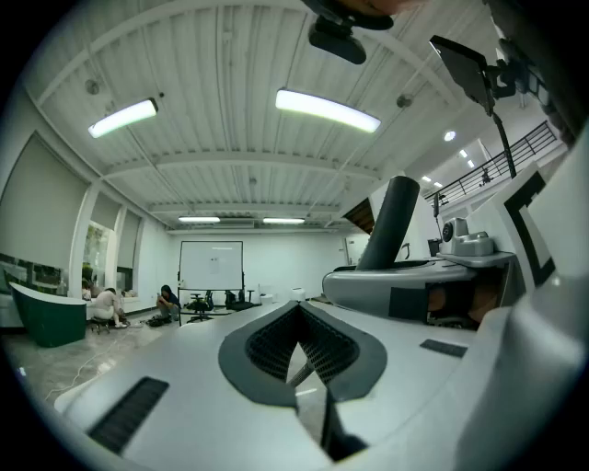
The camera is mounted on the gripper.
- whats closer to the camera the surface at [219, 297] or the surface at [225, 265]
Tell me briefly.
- I'd say the surface at [225, 265].
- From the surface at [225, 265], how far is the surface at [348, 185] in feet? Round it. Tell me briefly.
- Looks like 10 feet.
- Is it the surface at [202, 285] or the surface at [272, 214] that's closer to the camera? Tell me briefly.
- The surface at [202, 285] sits closer.
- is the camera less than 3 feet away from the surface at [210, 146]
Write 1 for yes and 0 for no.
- 0
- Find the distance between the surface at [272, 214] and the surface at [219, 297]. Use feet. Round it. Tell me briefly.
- I'd say 10 feet.
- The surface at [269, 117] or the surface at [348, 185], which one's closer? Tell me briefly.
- The surface at [269, 117] is in front.
